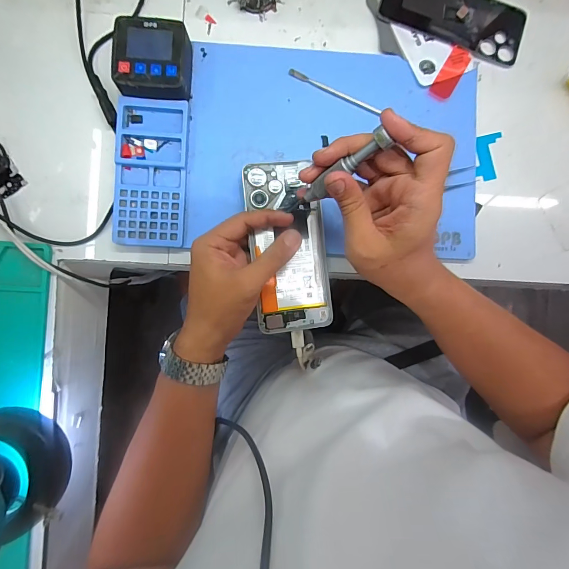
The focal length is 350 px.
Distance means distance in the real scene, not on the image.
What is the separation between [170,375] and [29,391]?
0.525ft

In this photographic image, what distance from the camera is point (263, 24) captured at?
378mm

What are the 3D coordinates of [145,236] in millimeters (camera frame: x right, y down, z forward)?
(-142, -49, 356)

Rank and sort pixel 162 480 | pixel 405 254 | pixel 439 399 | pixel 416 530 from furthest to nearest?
pixel 439 399 → pixel 162 480 → pixel 405 254 → pixel 416 530

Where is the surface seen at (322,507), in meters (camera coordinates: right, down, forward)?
(0.025, 0.145, 0.230)

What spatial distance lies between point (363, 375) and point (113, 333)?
0.565 m

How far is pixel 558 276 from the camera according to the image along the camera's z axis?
15.32 inches

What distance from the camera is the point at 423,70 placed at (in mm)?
371

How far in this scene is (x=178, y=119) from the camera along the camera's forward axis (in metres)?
0.361

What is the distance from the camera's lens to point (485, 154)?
381mm

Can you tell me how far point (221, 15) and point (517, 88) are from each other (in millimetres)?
338

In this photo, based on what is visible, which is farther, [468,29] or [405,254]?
[468,29]

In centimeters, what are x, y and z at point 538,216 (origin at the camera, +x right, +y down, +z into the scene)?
(28.3, -7.6, 38.5)

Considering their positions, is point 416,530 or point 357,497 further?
point 357,497

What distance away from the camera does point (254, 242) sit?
34.2cm

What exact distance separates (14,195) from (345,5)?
16.18 inches

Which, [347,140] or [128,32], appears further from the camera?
[128,32]

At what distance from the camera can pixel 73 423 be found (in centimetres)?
40.6

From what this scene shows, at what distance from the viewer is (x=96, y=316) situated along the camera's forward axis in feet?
1.465

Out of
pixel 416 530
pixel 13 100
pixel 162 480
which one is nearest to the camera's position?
pixel 416 530

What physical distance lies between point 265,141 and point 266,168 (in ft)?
0.164

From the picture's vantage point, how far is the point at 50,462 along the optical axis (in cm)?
28.0

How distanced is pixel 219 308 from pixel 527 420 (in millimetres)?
311
